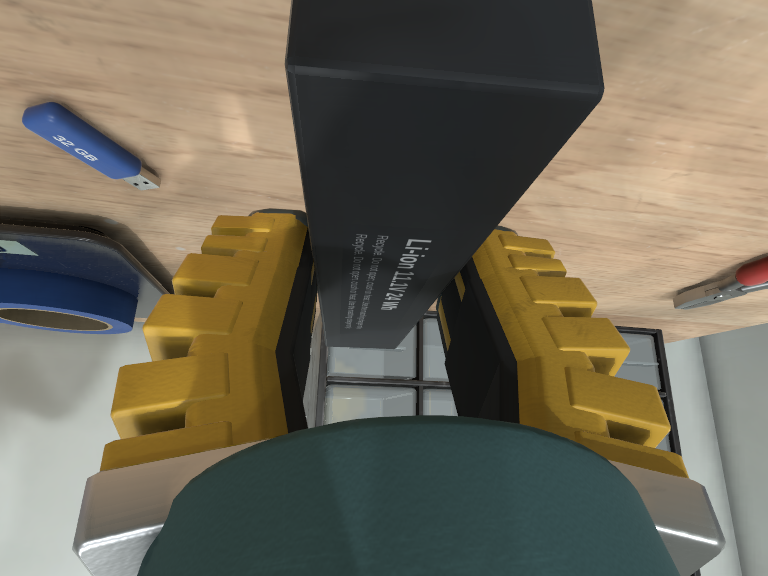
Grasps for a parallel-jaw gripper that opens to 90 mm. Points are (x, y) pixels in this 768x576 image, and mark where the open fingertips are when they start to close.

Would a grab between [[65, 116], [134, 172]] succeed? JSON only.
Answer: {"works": false, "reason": "too_narrow"}

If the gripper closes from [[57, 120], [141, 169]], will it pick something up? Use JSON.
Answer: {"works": false, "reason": "too_narrow"}

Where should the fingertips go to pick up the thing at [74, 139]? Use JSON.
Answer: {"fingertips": [[80, 168], [128, 118]]}

